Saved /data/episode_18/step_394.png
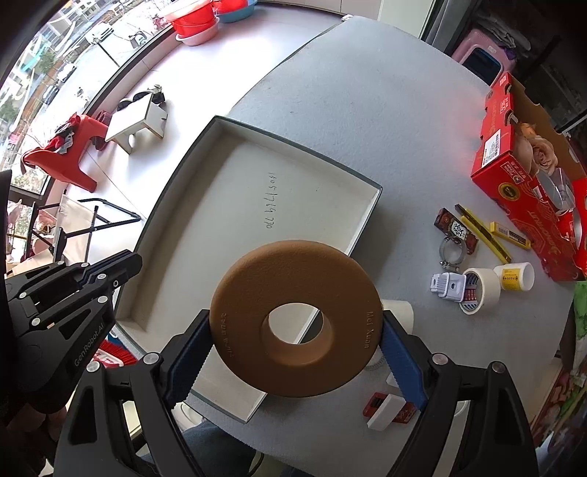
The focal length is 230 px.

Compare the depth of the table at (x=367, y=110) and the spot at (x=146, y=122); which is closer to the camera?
The table at (x=367, y=110)

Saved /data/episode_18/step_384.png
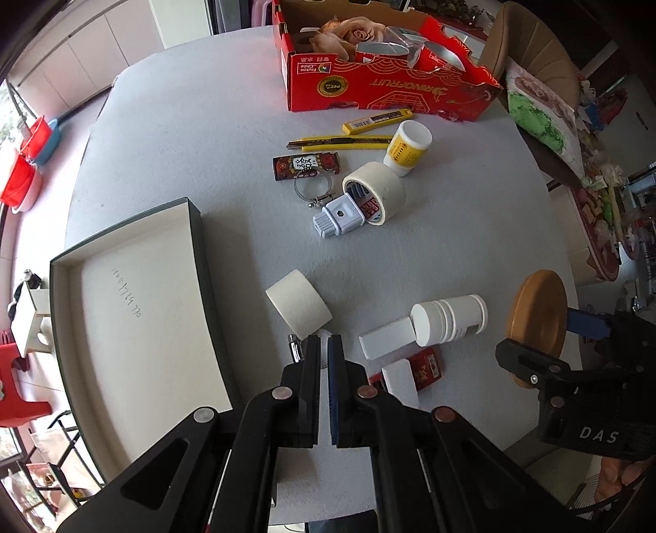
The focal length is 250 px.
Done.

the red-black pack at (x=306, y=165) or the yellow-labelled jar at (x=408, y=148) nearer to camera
The yellow-labelled jar

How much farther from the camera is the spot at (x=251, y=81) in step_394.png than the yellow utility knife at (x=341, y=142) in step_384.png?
23.3 inches

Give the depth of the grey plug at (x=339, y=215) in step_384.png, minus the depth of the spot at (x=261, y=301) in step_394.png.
4.8 inches

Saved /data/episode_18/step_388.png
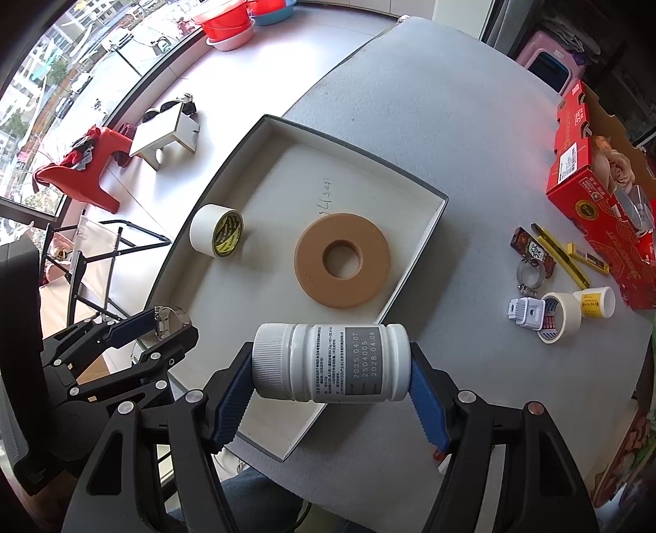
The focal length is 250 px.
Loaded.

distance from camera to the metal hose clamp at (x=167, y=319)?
6.8 inches

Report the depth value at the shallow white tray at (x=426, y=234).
8.2 inches

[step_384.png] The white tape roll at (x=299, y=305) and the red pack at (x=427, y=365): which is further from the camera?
The red pack

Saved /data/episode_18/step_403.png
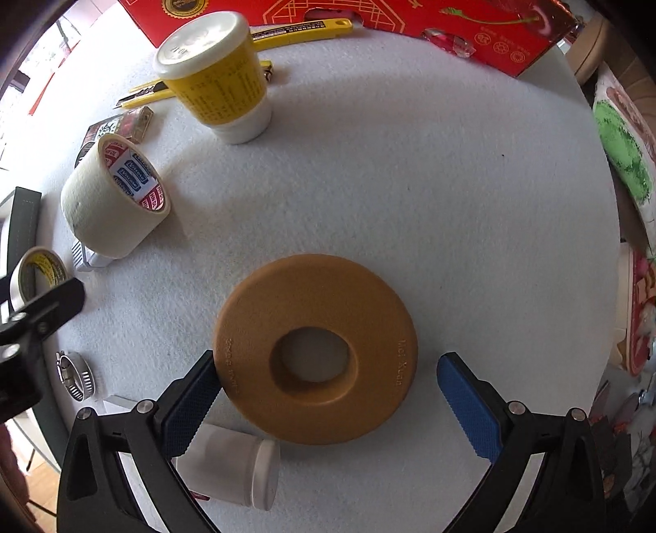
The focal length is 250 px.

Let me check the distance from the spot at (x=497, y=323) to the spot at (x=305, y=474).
6.8 inches

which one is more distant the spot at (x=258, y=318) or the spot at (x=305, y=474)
The spot at (x=305, y=474)

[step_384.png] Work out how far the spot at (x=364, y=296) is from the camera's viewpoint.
8.7 inches

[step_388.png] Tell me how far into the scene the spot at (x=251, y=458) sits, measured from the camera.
8.6 inches

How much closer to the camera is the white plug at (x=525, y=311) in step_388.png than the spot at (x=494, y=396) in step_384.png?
1.2 inches

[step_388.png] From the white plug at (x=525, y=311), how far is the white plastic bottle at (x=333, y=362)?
8.2 inches

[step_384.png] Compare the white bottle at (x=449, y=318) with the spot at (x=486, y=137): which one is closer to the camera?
The white bottle at (x=449, y=318)

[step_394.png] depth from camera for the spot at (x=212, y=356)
8.7 inches

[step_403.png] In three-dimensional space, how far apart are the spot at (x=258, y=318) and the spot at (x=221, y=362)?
1.2 inches

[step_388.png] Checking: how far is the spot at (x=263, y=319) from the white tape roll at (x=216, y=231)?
3.5 inches

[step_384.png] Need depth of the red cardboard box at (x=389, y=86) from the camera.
8.5 inches

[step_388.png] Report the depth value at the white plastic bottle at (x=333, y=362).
3.8 inches

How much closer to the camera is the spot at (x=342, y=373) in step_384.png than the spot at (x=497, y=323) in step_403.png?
2.5 inches

